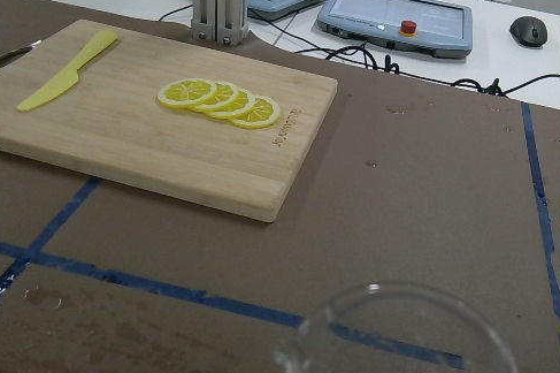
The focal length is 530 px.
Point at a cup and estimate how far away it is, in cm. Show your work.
Location: (393, 352)
Edges: (275, 354), (511, 354)
Size in pixels = 511 - 275 = 236 px
Real size ≈ 16.2 cm
Depth = focal length * real size / size in pixels = 530 * 16.2 / 236 = 36.4 cm
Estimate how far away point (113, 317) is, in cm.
35.4
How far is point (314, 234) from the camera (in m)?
0.442
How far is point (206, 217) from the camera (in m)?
0.440
